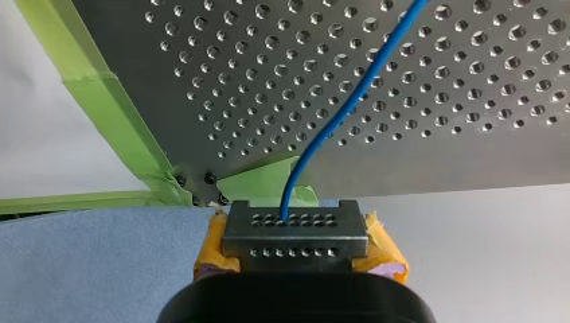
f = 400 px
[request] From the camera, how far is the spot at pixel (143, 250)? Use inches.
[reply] 18.6
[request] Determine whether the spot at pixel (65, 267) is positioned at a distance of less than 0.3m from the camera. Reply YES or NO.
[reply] NO
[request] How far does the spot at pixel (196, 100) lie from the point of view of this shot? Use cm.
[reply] 29.7
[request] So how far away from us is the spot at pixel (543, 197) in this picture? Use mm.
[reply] 368
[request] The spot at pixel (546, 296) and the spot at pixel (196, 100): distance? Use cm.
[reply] 48.1
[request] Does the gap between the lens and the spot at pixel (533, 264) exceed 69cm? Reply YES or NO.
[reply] NO
